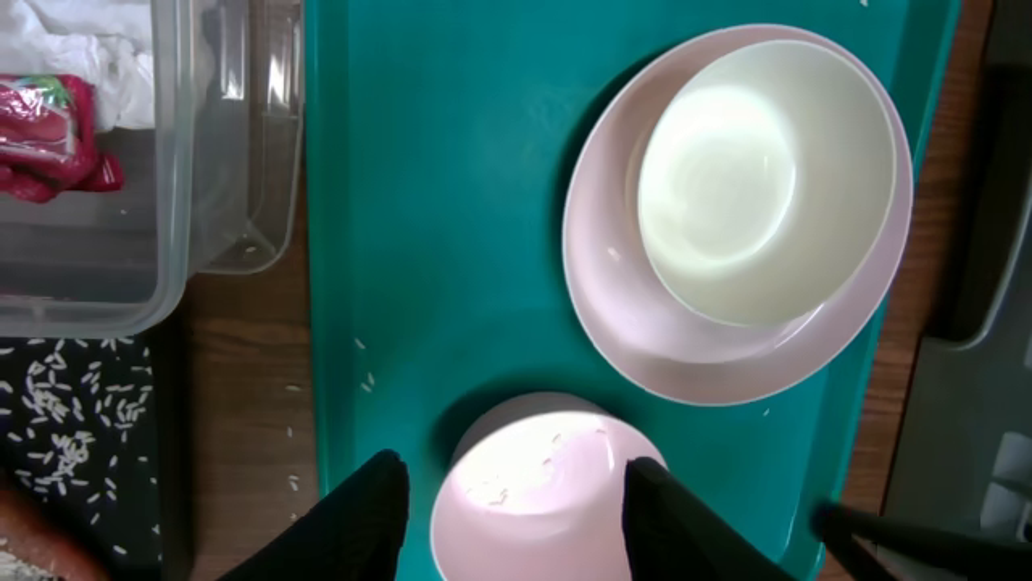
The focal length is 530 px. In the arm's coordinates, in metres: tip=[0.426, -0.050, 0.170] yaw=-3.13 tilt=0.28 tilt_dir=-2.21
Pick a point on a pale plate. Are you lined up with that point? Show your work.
Pale plate: at (621, 315)
Where the gripper would land: (456, 279)
Offset right in the image ~ 0.086 m
Offset up in the image ~ -0.020 m
Image right, in the arm's axes = (cos(yaw), sin(yaw)) = (cos(-3.13), sin(-3.13)) = (-1.000, -0.012)
Image up, in the arm's axes = (-sin(yaw), cos(yaw)) = (0.012, -1.000)
Move = offset right * image right + offset up * image up = 0.086 * (-1.000, -0.012) + (-0.020) * (0.012, -1.000) = (-0.086, 0.019) m
New position = tip + move = (0.426, -0.050) + (-0.086, 0.019) = (0.340, -0.031) m
Distance to move = sqrt((-0.086)**2 + 0.019**2) = 0.088 m
Lined up (within 0.02 m)? 0.088 >= 0.02, so no
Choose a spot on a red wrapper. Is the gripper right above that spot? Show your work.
Red wrapper: at (45, 137)
Where the gripper would land: (456, 279)
Offset right in the image ~ -0.147 m
Offset up in the image ~ 0.063 m
Image right, in the arm's axes = (cos(yaw), sin(yaw)) = (cos(-3.13), sin(-3.13)) = (-1.000, -0.012)
Image up, in the arm's axes = (-sin(yaw), cos(yaw)) = (0.012, -1.000)
Move = offset right * image right + offset up * image up = -0.147 * (-1.000, -0.012) + 0.063 * (0.012, -1.000) = (0.148, -0.061) m
New position = tip + move = (0.426, -0.050) + (0.148, -0.061) = (0.574, -0.111) m
Distance to move = sqrt(0.148**2 + (-0.061)**2) = 0.160 m
Lined up (within 0.02 m)? 0.160 >= 0.02, so no
